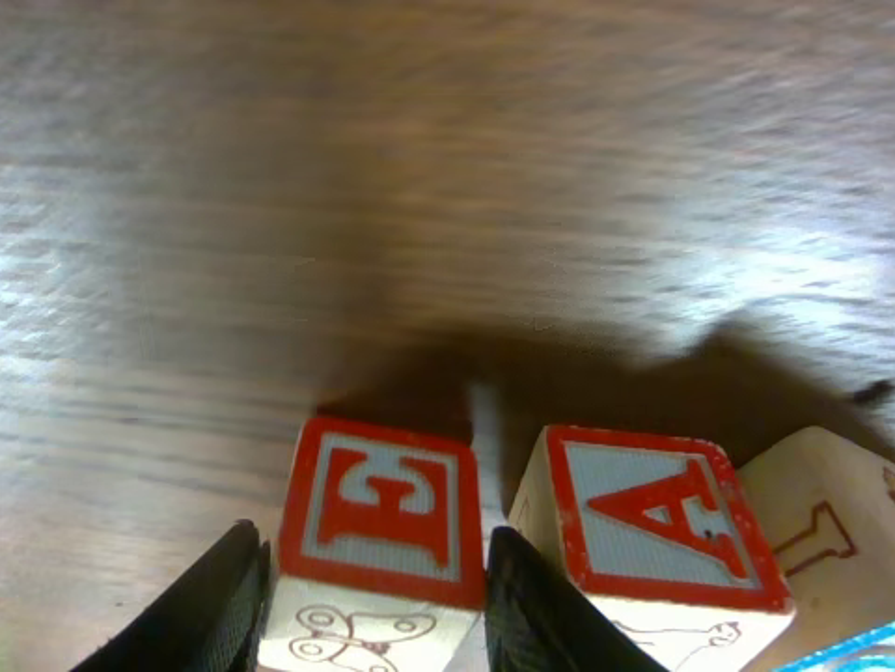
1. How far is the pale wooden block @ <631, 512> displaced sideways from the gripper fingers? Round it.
Looks like 4 centimetres to the right.
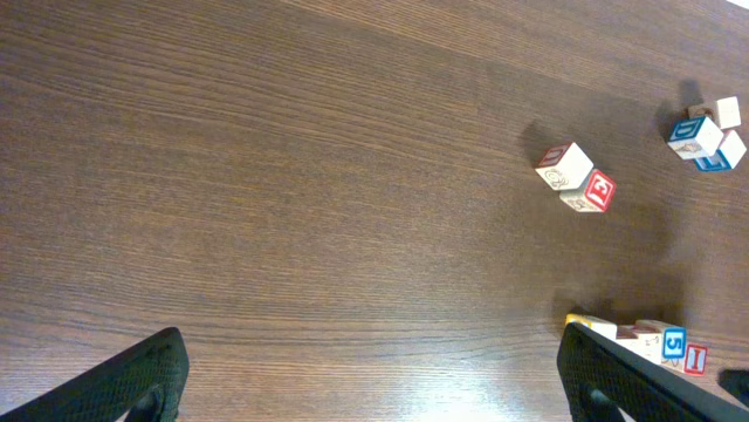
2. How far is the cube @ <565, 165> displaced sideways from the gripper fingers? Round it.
Looks like 17 centimetres to the right.
